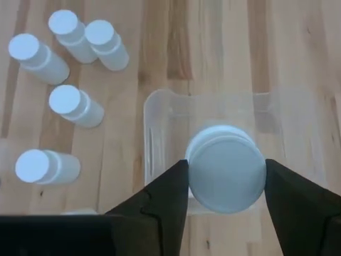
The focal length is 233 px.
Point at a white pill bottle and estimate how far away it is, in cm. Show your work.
Position in the image: (226, 177)
Endpoints: (220, 124), (232, 212)
Size in the image = √((232 − 220)² + (212 − 124)²) = 89 px
Actual size ≈ 4.2 cm
Distance = focal length × actual size ÷ size in the image = 233 × 4.2 ÷ 89 = 11.0 cm
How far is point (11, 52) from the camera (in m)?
0.27
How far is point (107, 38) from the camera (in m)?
0.29
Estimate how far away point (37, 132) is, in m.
0.33
